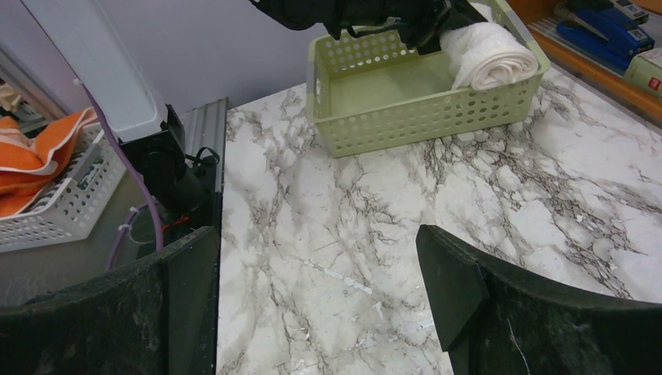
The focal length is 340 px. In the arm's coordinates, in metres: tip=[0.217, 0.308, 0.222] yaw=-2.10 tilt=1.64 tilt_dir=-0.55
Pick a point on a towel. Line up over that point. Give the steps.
Towel: pixel (492, 62)
Where the gripper would land: (382, 371)
Error right in the image ~ 0.168 m
Error up in the image ~ 0.261 m
Image right, in the arm's axes = (cos(yaw), sin(yaw)) = (cos(-2.10), sin(-2.10)) = (-0.505, -0.863)
Image up, in the arm's axes = (-sin(yaw), cos(yaw)) = (0.863, -0.505)
Move = error right * image right + error up * image up = 0.168 * (-0.505, -0.863) + 0.261 * (0.863, -0.505) = (0.140, -0.277) m
Target = tip + move = (0.217, 0.308) + (0.140, -0.277) = (0.357, 0.031) m
Length of the move = sqrt(0.140**2 + (-0.277)**2) = 0.310 m
Lined up to begin with (within 0.02 m)? 0.310 >= 0.02, so no
